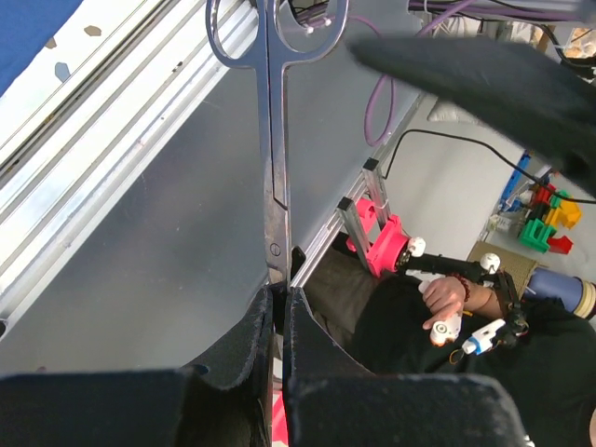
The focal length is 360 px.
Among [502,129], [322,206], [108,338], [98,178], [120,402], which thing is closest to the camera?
[120,402]

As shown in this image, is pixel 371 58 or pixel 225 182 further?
pixel 225 182

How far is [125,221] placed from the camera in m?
0.393

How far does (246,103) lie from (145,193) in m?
0.171

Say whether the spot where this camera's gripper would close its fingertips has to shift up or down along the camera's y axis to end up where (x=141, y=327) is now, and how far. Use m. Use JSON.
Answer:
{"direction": "down", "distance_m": 0.108}

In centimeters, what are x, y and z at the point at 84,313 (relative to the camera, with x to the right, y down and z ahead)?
(-24.2, 9.6, 39.6)

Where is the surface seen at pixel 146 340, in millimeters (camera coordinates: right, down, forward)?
(-215, 155, 491)

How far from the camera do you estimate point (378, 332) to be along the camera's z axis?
0.923 meters

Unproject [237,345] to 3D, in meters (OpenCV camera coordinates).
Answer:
(-0.015, 0.028, 0.084)

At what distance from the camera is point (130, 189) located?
0.383 m

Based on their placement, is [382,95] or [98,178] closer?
[98,178]

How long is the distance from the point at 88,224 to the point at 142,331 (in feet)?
0.607

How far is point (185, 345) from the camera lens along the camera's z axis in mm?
567

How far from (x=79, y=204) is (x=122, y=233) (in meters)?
0.060

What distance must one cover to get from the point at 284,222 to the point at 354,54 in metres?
0.062

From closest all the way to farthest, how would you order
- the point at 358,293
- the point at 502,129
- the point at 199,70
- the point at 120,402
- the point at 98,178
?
the point at 120,402 → the point at 502,129 → the point at 98,178 → the point at 199,70 → the point at 358,293

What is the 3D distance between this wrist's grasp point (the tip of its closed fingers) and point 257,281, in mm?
525

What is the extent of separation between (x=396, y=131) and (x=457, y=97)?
792 millimetres

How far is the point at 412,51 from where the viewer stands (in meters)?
0.119

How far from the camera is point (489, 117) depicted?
11.5 cm

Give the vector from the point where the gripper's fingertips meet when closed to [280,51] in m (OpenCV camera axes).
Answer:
(0.001, -0.077, -0.040)

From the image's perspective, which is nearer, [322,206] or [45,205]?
[45,205]

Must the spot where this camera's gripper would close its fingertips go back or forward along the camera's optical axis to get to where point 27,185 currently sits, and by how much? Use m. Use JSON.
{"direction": "forward", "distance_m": 0.156}

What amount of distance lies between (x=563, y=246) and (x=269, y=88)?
2.635 meters

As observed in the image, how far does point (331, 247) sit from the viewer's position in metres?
1.027

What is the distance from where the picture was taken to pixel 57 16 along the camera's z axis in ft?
0.898

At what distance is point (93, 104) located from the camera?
1.053 feet
